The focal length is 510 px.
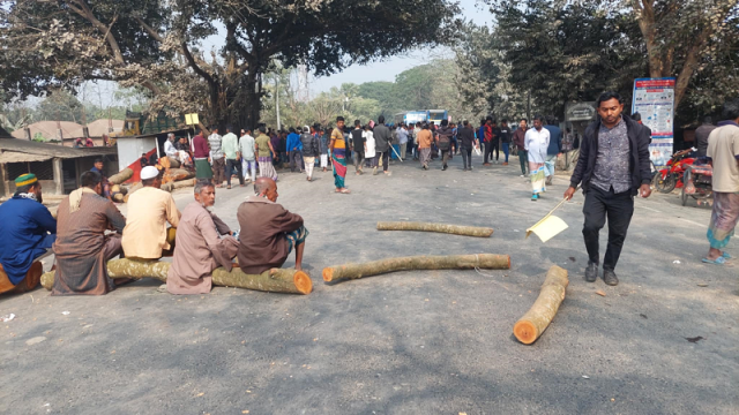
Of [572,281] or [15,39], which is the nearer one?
[572,281]

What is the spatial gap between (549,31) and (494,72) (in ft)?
57.2

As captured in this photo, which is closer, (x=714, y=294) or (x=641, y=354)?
(x=641, y=354)

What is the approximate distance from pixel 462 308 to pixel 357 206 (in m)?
6.08

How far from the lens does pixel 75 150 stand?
2112 cm

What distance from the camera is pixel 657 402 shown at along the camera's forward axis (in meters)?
3.03

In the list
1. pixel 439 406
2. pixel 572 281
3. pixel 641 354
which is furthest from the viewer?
pixel 572 281

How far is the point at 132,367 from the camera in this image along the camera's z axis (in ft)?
12.4

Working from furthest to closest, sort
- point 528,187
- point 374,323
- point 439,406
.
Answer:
1. point 528,187
2. point 374,323
3. point 439,406

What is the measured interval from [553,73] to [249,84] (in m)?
12.1

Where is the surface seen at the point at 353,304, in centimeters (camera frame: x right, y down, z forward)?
(-15, 93, 483)

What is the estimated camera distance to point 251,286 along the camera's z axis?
5277mm

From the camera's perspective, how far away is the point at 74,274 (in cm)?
559

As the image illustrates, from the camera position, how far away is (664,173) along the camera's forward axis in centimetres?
1162

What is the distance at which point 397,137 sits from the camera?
74.4ft

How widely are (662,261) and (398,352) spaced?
395 centimetres

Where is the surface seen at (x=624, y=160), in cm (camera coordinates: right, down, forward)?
(247, -45, 494)

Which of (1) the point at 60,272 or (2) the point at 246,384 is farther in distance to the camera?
(1) the point at 60,272

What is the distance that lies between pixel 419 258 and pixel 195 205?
2503 millimetres

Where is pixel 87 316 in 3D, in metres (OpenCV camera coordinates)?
(-2.76, 1.07, 4.98)

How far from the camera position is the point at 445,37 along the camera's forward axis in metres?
22.9

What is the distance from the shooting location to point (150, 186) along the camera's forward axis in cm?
576

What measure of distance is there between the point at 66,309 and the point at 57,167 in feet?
57.1
